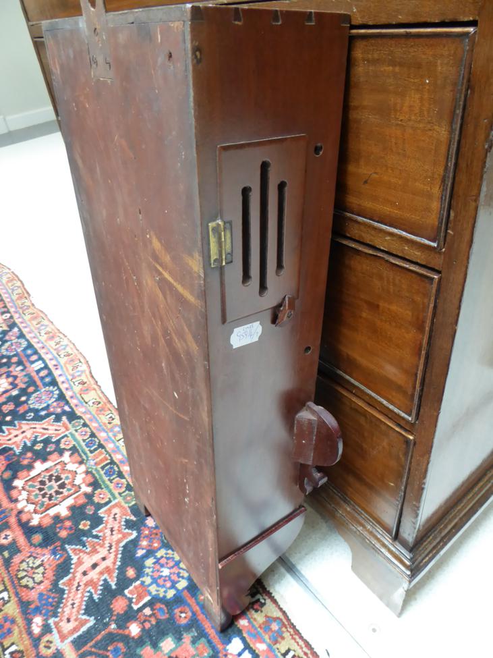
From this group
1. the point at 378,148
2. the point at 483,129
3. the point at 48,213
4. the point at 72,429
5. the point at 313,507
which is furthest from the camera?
the point at 48,213

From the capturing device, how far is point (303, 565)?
119 centimetres

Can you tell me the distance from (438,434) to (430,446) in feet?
0.09

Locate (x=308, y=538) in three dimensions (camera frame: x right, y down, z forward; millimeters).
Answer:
(157, 528, 1251)

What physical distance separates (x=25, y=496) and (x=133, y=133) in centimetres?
113

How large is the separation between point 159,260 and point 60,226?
2.76 metres

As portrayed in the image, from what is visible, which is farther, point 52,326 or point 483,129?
point 52,326

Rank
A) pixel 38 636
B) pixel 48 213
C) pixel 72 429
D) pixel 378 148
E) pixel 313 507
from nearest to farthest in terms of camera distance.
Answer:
pixel 378 148 < pixel 38 636 < pixel 313 507 < pixel 72 429 < pixel 48 213

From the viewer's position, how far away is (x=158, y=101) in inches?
23.2

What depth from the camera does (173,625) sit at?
1066 millimetres

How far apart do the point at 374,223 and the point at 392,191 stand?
6 cm

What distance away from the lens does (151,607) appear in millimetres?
1101

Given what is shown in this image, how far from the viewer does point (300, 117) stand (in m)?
0.65

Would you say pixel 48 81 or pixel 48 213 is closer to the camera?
pixel 48 81

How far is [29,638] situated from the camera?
1.06 meters

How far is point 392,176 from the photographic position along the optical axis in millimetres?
735

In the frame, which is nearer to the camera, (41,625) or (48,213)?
(41,625)

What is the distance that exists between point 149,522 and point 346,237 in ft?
2.99

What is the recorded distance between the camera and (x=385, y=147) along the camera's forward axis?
2.38ft

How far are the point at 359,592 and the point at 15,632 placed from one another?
0.76 metres

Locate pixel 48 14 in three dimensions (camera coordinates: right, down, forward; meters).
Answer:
(-0.60, -0.96, 1.52)

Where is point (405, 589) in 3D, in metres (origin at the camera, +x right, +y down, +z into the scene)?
(0.33, 0.54, 1.02)

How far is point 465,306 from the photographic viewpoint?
2.47ft
